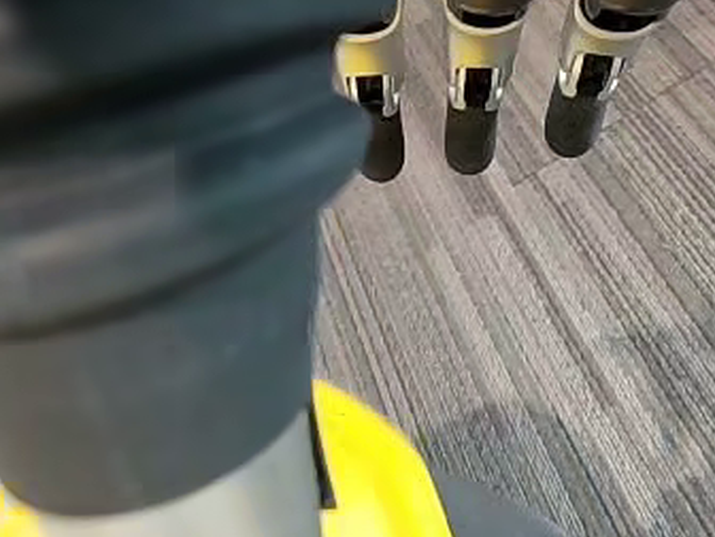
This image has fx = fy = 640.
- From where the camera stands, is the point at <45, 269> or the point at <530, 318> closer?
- I'd say the point at <45, 269>.
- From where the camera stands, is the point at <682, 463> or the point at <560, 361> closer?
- I'd say the point at <682, 463>.
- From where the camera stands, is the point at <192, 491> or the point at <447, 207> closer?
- I'd say the point at <192, 491>.
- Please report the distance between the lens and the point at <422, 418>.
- 641 mm, roughly.
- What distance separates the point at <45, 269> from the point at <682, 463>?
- Roughly 558 mm in a straight line.
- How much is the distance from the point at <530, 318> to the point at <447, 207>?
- Somewhere around 159 mm.
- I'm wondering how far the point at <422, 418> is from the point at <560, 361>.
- Best guess: 146 mm.
